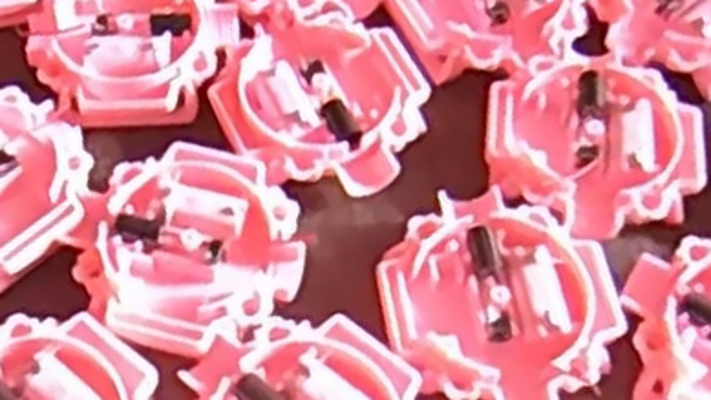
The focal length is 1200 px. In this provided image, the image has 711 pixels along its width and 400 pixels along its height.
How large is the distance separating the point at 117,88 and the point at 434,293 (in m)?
0.095

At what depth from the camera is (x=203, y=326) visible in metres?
0.269

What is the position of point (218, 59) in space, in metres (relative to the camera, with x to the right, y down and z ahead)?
(-0.036, -0.037, 0.313)

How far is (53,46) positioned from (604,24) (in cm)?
14.9

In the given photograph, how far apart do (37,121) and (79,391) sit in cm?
7.8

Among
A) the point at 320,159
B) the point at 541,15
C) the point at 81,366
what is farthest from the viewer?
the point at 541,15

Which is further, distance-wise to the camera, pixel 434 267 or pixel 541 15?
pixel 541 15

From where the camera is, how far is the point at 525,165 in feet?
0.984

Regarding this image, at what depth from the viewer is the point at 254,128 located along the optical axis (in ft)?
0.996

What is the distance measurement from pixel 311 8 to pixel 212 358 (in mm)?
105

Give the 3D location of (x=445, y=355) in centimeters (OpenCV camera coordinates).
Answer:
(1.9, 3.4, 26.8)

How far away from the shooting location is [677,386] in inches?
10.73

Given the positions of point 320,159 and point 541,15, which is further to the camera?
point 541,15

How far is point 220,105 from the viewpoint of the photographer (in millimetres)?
308

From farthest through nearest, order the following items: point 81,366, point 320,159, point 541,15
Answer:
point 541,15 → point 320,159 → point 81,366

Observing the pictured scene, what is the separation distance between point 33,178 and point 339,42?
88mm

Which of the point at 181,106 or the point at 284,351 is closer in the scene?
the point at 284,351

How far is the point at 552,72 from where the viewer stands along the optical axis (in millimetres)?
316

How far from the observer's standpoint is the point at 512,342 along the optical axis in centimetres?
27.5

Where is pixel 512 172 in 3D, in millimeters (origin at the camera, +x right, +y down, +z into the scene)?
(38, -7, 300)

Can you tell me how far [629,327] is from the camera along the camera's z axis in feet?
0.917

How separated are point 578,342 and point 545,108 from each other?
69 mm

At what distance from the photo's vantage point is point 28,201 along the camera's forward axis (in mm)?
289
